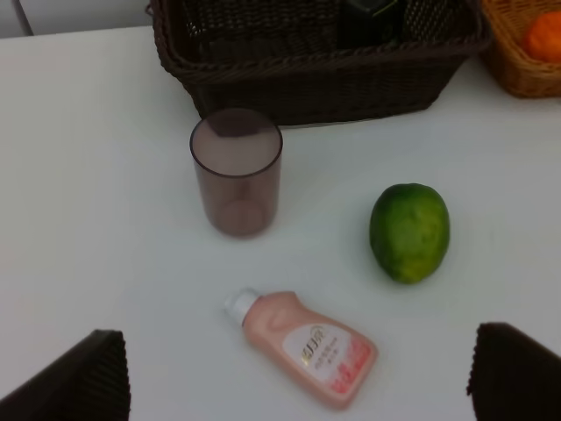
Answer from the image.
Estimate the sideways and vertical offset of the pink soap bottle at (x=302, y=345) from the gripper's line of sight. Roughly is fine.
1 cm to the right, 16 cm down
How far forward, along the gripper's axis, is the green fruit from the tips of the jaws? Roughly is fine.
27 cm
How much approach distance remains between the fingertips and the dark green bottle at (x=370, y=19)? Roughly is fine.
42 cm
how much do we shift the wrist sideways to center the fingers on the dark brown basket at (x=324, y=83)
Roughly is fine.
3 cm to the right
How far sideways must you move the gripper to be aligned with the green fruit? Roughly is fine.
9 cm to the right
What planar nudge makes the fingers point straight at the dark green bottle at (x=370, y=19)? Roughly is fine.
8 cm to the right, 5 cm up
